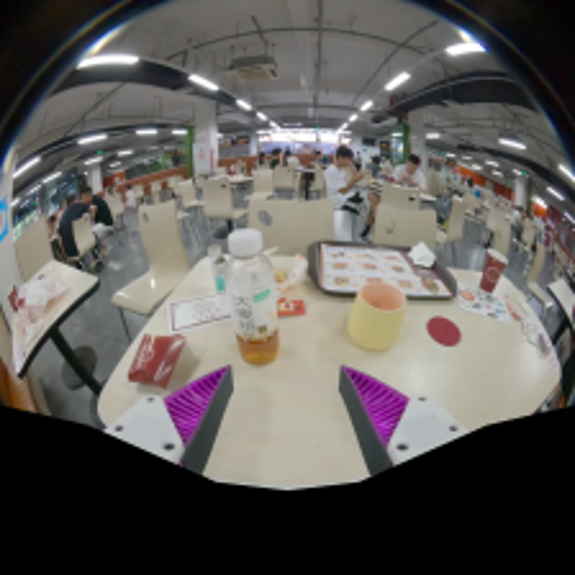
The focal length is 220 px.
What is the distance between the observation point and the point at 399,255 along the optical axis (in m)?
0.671

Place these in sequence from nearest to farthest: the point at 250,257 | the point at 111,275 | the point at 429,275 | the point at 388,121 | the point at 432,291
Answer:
the point at 250,257
the point at 432,291
the point at 429,275
the point at 111,275
the point at 388,121

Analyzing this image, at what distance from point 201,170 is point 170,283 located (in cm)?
678.8

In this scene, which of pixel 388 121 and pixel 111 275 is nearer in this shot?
pixel 111 275

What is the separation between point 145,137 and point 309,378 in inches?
352.77

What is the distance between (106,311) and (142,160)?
7.098 m

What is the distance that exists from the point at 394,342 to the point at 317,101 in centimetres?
799.2

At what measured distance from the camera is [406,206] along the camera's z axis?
162.1cm

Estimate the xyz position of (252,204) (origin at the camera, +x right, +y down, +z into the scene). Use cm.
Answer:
(-14.1, -33.2, 85.3)

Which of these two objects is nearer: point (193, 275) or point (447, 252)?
point (193, 275)

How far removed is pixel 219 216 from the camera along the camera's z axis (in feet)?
7.038

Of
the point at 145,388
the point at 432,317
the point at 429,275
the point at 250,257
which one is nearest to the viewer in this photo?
the point at 250,257

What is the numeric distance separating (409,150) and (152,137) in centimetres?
867.7

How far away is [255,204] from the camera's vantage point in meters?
0.853

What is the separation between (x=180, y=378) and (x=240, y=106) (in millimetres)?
7164

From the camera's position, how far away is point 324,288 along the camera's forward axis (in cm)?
50.4

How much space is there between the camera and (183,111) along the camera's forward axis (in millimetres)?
4929

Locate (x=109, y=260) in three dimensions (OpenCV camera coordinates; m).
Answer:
(-2.820, -0.413, 2.668)

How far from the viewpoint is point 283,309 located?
45.4cm

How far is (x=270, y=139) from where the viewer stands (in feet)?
21.940

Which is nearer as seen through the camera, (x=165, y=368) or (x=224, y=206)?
(x=165, y=368)

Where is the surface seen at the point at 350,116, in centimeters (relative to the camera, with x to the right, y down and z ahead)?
(217.5, -591.7, 588.8)

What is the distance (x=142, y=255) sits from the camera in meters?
2.702
